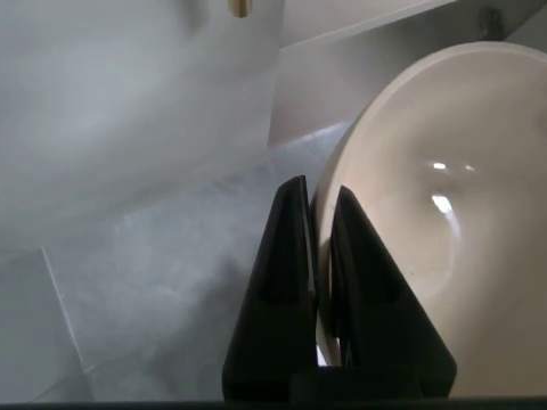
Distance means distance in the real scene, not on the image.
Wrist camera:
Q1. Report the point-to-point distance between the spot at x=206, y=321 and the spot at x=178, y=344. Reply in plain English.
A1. The actual distance between the spot at x=206, y=321 and the spot at x=178, y=344 is close to 6.5cm.

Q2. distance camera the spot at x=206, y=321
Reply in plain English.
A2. The estimated depth of the spot at x=206, y=321 from the camera is 69.8cm.

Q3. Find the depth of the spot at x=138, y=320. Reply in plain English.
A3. The distance from the camera to the spot at x=138, y=320 is 67.8cm.

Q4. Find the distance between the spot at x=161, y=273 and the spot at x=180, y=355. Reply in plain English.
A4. The real-world distance between the spot at x=161, y=273 and the spot at x=180, y=355 is approximately 15.5cm.

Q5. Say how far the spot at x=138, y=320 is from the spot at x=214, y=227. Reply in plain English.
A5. The Euclidean distance from the spot at x=138, y=320 to the spot at x=214, y=227 measures 21.6cm.

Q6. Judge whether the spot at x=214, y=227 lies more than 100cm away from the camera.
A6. no

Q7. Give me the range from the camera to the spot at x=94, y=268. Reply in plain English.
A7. The distance between the camera and the spot at x=94, y=268 comes out to 68.2cm.

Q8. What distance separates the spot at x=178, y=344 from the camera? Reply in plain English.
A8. The spot at x=178, y=344 is at a depth of 68.7cm.

